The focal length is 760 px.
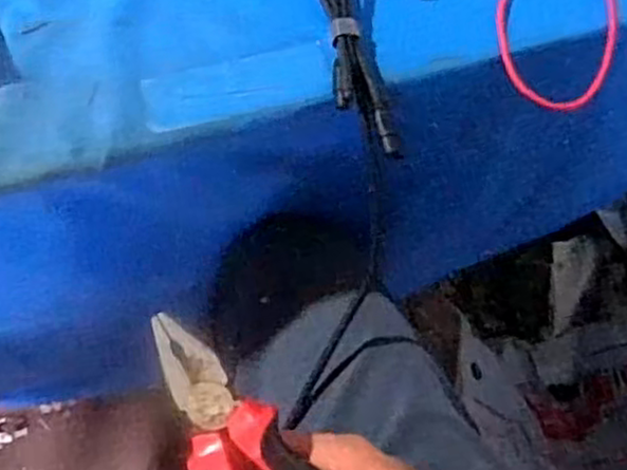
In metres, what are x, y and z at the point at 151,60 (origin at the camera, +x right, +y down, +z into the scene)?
(-0.099, -0.106, 0.454)

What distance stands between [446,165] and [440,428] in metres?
0.388

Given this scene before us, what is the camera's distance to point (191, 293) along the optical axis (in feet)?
2.128

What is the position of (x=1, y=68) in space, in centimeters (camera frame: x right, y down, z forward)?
(-18.5, -9.9, 43.7)

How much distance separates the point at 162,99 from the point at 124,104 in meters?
0.022

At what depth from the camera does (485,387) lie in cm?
94.9

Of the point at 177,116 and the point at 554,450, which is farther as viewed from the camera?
the point at 554,450

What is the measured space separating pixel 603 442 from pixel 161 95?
79.1cm

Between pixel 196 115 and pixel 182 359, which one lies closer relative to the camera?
pixel 182 359

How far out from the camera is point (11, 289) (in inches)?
21.09

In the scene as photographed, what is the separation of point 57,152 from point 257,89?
12.3 cm

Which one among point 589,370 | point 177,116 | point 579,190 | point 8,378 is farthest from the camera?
point 589,370

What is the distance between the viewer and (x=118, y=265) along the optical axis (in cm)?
59.9

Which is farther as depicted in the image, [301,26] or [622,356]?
[622,356]

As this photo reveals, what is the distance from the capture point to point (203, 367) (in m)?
0.346

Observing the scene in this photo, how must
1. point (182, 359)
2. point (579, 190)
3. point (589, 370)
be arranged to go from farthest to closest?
1. point (589, 370)
2. point (579, 190)
3. point (182, 359)

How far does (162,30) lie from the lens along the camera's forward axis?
465mm

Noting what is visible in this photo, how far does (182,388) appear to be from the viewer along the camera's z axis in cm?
34.8

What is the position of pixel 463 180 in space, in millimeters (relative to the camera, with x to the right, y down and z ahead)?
(161, -60, 834)

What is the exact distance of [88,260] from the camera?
0.566 metres

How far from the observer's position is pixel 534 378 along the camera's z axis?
1036 millimetres

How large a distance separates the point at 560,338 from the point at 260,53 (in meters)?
0.704

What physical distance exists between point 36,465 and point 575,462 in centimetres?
67.4
